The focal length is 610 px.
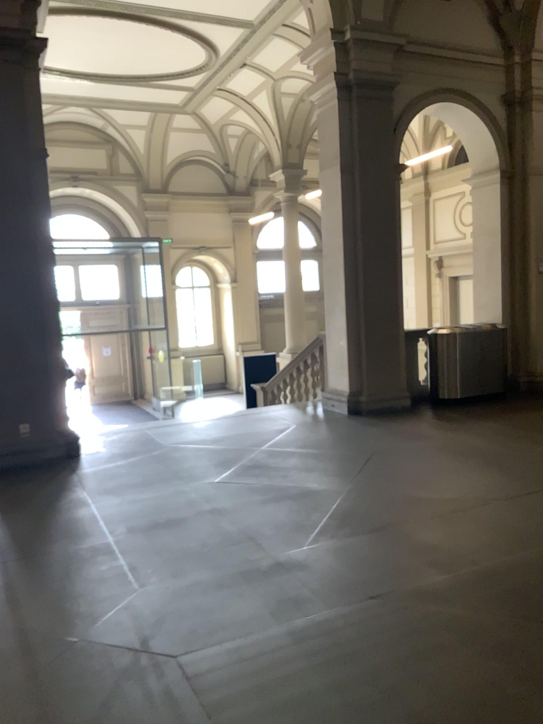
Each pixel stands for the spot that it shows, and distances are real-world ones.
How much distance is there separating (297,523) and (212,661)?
1.62m

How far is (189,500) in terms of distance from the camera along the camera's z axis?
4.72 metres

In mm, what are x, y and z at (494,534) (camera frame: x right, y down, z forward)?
(1382, 1110, 3734)

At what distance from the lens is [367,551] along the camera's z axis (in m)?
3.60

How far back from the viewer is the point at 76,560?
3678 millimetres

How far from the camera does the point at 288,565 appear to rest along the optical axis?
347 centimetres

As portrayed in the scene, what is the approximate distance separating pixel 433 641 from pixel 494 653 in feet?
0.83

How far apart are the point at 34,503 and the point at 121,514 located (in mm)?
846

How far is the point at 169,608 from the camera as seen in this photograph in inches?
120

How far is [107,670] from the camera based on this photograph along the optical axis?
2.57 meters

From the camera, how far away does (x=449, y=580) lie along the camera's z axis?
3182 mm

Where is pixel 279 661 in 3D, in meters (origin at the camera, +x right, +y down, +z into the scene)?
(0.04, 1.29, 2.55)

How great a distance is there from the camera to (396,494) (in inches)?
179

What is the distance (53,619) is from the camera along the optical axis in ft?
9.82

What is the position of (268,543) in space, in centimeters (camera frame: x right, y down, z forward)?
(-1, 119, 382)
